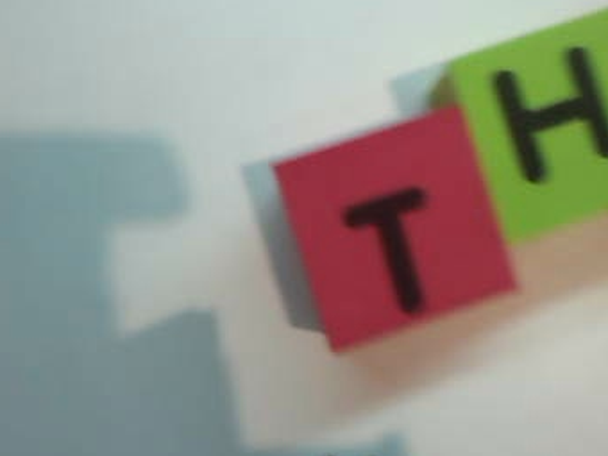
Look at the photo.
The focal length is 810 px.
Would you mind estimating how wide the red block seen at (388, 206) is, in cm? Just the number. 4.8
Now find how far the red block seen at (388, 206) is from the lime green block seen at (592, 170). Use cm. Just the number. 5.3
